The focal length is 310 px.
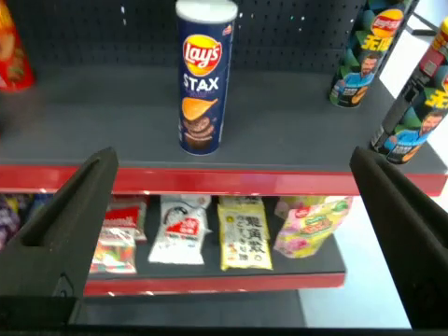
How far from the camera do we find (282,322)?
111.4cm

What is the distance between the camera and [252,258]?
0.815 metres

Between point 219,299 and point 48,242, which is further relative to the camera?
point 219,299

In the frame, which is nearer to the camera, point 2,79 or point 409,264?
point 409,264

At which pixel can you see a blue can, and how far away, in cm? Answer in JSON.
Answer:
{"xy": [203, 79], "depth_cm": 36.1}

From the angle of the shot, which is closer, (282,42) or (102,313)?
(282,42)

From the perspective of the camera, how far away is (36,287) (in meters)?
0.065

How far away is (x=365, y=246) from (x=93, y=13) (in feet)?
5.073

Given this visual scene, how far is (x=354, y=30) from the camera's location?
0.533 metres

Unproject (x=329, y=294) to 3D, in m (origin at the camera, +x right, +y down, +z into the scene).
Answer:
(0.477, 0.578, 1.414)

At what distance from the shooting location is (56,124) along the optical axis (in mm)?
491

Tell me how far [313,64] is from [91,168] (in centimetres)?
66.8

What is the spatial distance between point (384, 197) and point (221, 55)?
0.944 ft

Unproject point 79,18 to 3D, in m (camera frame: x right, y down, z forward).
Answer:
(-0.279, -0.288, 0.569)

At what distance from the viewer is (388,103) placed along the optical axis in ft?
2.052

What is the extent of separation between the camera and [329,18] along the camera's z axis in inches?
24.33

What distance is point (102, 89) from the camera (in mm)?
571

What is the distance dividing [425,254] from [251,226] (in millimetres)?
809
